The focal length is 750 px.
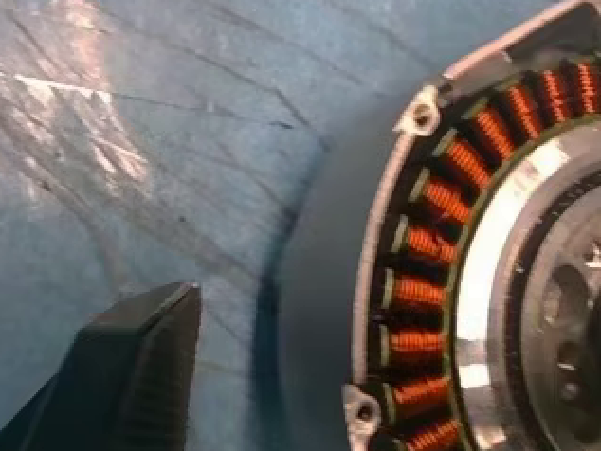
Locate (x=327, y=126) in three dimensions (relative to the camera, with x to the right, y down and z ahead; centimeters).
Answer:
(0.5, -1.6, 12.5)

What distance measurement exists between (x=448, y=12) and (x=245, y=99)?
0.146ft

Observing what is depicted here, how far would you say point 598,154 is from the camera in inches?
4.36

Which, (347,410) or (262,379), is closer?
(347,410)

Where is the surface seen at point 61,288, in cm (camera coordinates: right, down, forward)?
(-3.4, 0.9, 10.7)

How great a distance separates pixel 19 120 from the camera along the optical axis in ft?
0.35

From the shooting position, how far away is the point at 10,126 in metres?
0.11

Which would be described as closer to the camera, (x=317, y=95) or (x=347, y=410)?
(x=347, y=410)

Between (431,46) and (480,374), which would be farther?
(431,46)

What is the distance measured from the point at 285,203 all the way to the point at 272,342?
0.073ft

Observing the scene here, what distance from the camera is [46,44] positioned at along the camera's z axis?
4.25 inches

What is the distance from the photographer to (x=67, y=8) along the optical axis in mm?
109

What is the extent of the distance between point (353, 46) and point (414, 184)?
35mm

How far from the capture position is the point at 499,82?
0.11 m

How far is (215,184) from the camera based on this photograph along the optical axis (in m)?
0.12

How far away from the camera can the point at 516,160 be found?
107 millimetres

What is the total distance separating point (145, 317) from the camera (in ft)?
0.27

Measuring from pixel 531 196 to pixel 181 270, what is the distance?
53 mm

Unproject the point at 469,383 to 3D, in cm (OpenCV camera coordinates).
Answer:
(2.3, 2.1, 10.1)
